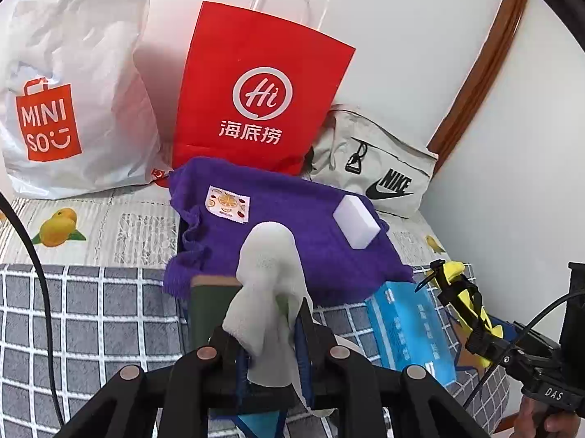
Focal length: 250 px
the white sponge block @ x=358, y=223 width - 56 millimetres
the white sponge block @ x=358, y=223 camera distance - 392 millimetres
closer one (the pale grey sock @ x=267, y=284, the grey checked blanket @ x=70, y=325) - The pale grey sock
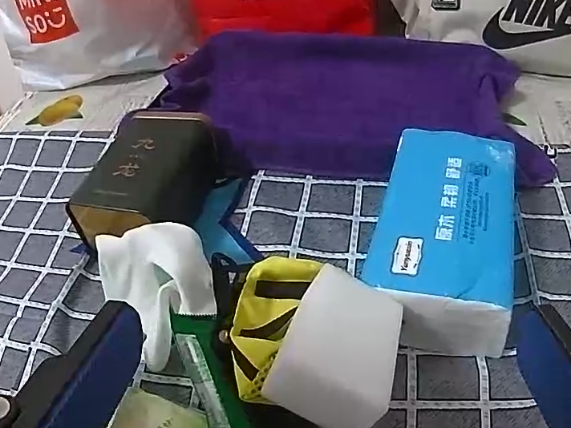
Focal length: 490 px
the blue tissue pack @ x=442, y=226 width - 84 millimetres
the white foam block @ x=334, y=349 camera distance - 217 millimetres
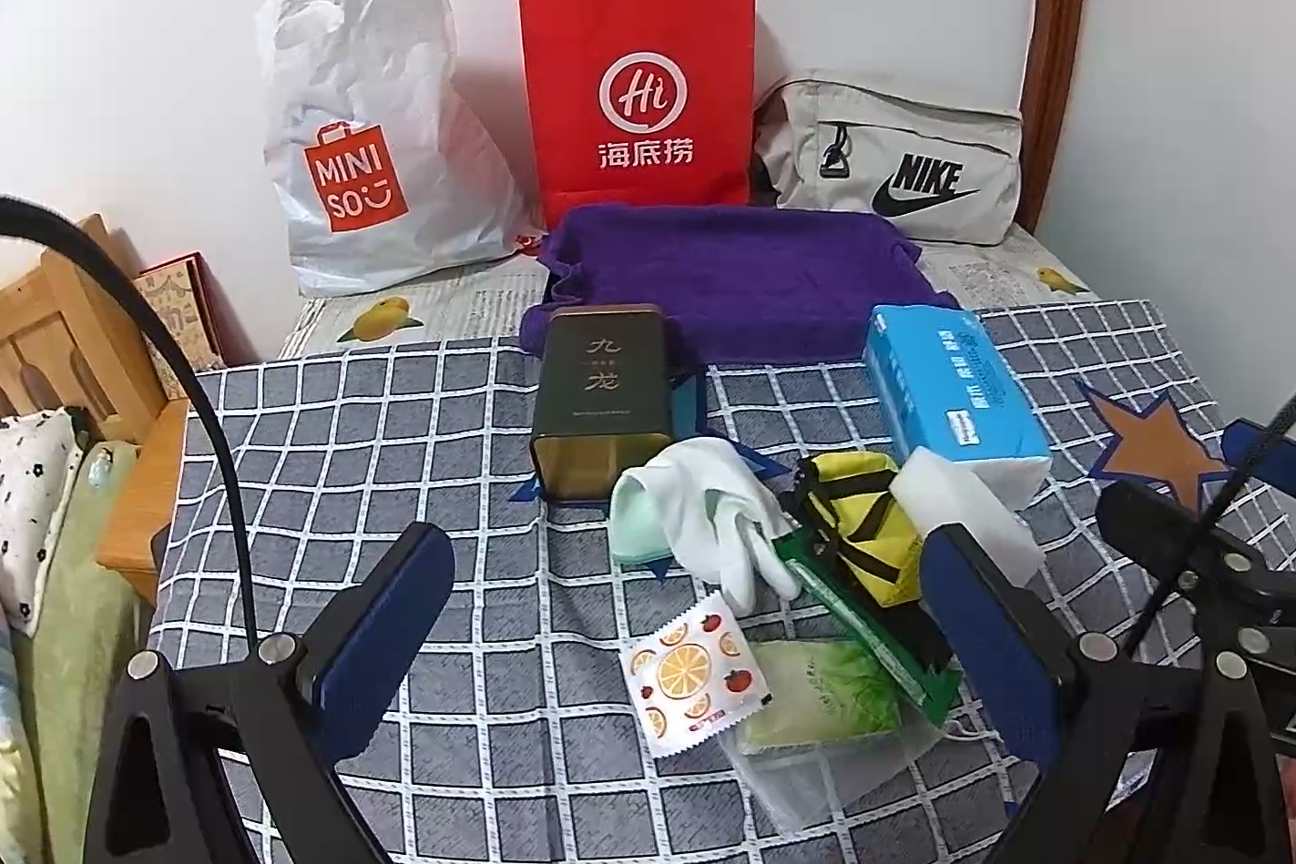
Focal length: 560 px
the tissue pack @ x=954, y=392 camera distance - 322 millimetres
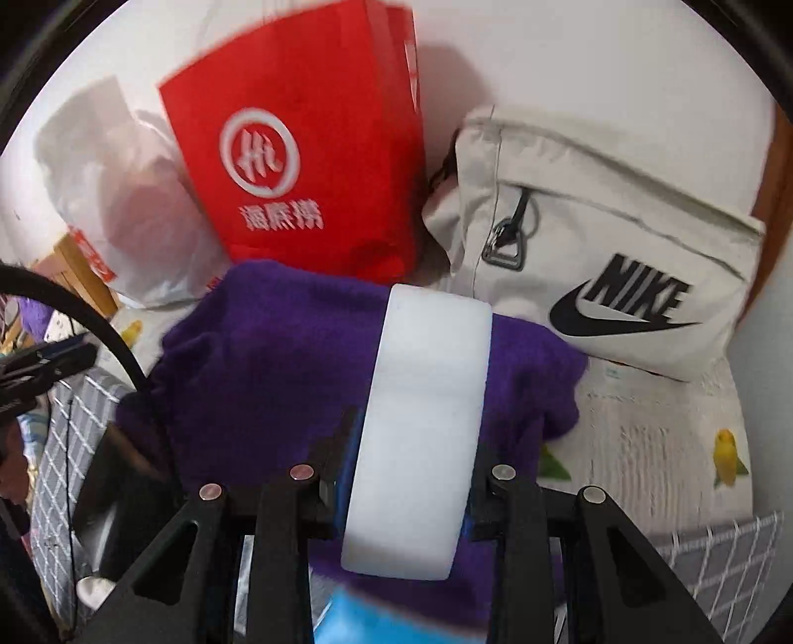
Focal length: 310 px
the white sponge @ x=422, y=426 camera distance - 81 millimetres
